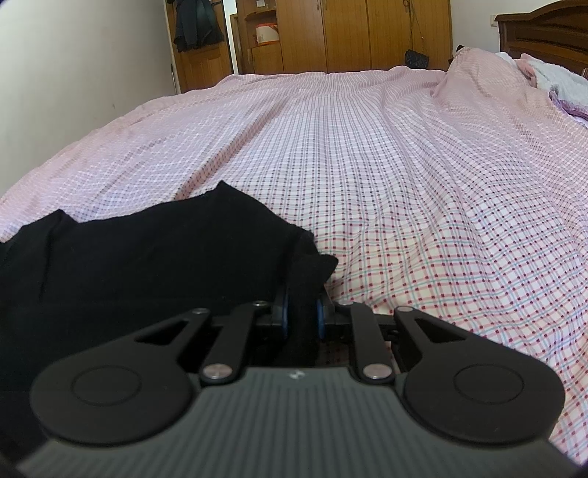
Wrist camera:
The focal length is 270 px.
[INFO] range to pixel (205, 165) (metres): 0.29
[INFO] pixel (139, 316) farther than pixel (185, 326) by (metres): 0.05
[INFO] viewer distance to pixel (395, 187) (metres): 0.22
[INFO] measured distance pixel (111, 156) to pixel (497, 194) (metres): 0.62
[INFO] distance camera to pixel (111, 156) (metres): 0.46
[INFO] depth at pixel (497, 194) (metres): 0.18
